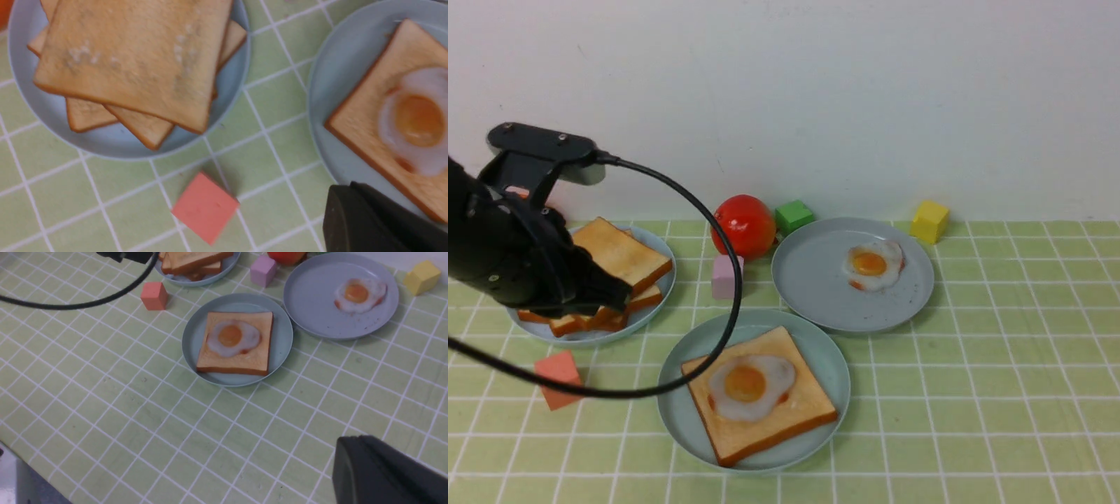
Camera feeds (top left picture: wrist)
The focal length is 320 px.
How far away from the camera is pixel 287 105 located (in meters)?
0.281

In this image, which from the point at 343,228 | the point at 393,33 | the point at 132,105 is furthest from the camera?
the point at 393,33

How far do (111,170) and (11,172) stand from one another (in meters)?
0.081

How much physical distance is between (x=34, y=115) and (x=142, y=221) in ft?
0.427

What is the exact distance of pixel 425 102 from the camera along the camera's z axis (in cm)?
24.4

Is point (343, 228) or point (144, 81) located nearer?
point (343, 228)

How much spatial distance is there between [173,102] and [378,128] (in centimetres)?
16.3

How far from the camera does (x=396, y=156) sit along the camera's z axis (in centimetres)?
24.6

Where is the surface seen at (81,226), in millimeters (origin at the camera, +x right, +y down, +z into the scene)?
(-117, 78, 257)

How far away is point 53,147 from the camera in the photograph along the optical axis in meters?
0.268

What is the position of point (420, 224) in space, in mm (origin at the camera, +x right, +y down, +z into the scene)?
(54, 26, 89)

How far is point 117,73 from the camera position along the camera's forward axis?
0.227 metres

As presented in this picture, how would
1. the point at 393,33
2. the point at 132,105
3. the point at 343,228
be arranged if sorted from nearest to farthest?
the point at 343,228, the point at 132,105, the point at 393,33

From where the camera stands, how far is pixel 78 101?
25.0 cm

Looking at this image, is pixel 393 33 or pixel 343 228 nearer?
pixel 343 228

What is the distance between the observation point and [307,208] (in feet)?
0.869

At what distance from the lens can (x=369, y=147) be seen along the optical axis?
25.3cm

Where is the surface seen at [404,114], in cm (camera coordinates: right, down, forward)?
(14.0, -1.2, 24.9)

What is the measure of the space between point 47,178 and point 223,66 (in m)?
0.173

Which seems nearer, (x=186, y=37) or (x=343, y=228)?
(x=343, y=228)

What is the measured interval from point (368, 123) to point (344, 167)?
0.042 meters

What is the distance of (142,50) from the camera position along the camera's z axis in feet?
0.764

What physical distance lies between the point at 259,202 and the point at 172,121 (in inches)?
4.00
